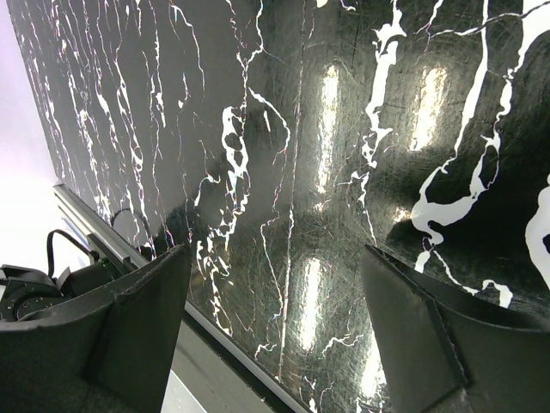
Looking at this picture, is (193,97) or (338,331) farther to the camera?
(193,97)

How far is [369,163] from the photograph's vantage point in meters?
0.149

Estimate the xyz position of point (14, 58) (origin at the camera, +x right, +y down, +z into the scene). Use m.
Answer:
(-0.438, -0.252, 0.552)

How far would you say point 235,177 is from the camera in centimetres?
22.4

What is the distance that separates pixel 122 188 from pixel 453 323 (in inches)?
15.14

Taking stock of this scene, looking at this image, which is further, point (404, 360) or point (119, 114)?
point (119, 114)

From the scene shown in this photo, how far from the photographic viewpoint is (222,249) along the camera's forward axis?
265mm

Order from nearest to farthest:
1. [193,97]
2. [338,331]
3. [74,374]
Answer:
[74,374], [338,331], [193,97]

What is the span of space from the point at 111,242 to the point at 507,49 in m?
0.515

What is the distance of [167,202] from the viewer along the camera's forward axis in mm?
311

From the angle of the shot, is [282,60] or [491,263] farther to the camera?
[282,60]

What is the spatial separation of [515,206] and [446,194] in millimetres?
23

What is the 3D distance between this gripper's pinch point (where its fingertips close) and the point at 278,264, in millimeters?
72

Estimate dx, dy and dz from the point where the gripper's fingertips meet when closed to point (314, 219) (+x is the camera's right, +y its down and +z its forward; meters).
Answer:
(0.022, -0.014, 0.034)

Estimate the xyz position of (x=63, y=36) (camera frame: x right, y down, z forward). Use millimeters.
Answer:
(-242, -195, 374)

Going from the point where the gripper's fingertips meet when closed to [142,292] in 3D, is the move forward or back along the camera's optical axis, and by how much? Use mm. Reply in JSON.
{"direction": "back", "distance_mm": 52}

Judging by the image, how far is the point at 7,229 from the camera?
2.103 feet

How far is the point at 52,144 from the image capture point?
56.6 centimetres

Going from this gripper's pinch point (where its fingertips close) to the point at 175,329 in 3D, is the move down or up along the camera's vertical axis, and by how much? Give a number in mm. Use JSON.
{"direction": "down", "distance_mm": 26}

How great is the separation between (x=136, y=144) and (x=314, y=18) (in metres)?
0.234

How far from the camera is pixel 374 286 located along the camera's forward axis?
0.129 metres

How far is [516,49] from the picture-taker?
10.1 cm

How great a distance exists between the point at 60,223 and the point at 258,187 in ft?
2.217

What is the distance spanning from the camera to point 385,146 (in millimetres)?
141

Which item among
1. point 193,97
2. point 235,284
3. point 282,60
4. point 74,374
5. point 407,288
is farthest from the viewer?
point 235,284

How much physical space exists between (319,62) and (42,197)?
2.332 feet

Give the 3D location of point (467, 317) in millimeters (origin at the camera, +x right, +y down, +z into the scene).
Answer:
(40, 23, 71)
